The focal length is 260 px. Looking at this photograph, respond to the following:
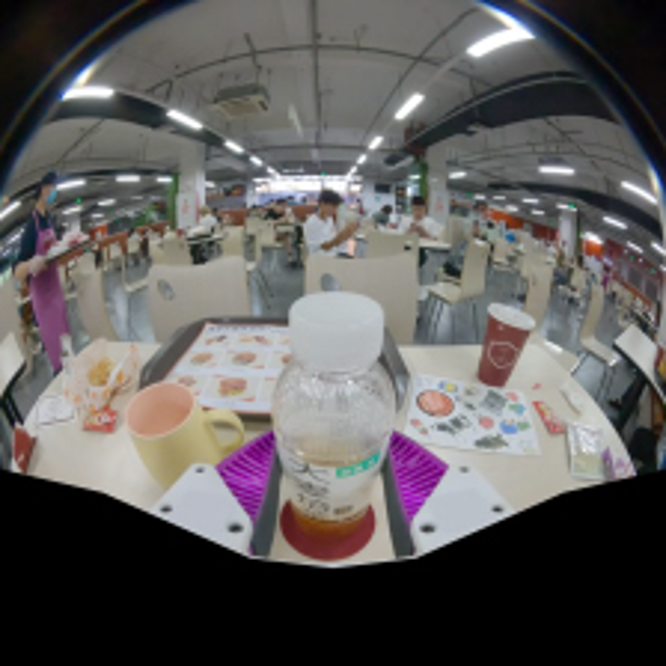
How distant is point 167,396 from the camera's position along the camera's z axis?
0.786 feet

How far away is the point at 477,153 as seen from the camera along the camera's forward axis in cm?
471.6

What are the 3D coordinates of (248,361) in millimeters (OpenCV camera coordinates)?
(-145, 50, 425)

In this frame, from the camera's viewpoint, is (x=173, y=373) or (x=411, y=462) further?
(x=173, y=373)

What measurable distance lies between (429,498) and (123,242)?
7501mm

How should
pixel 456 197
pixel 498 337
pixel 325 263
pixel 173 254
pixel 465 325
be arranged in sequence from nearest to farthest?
pixel 498 337, pixel 325 263, pixel 173 254, pixel 465 325, pixel 456 197

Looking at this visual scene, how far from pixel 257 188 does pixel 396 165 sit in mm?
4426

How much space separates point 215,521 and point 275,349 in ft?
1.344

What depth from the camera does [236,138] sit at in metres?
5.028

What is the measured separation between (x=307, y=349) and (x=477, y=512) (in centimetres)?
8.6

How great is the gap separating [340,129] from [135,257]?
6.251m

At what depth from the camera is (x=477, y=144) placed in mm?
4239

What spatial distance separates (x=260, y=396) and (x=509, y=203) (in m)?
9.352

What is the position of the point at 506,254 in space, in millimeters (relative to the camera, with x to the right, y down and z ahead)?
(3387, -1520, 4067)

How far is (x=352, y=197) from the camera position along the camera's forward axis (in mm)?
7350

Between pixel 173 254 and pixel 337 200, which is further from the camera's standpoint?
pixel 337 200

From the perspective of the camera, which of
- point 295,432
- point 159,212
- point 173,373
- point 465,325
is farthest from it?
point 159,212

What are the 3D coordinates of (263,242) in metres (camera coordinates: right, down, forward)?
(-1.015, -1.299, 3.516)

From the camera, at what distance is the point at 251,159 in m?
6.094

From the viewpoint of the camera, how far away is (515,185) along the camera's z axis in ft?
18.477

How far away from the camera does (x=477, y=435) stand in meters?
0.288

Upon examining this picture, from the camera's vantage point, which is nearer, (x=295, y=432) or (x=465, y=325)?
(x=295, y=432)

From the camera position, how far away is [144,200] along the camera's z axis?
559.8 centimetres
